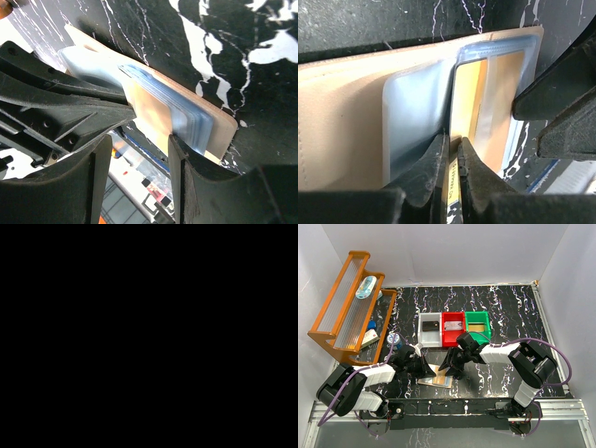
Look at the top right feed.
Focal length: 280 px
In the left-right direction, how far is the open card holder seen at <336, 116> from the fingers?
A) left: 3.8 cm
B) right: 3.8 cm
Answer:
A) left: 3.8 cm
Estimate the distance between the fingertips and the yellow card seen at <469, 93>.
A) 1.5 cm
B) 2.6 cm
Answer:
B) 2.6 cm
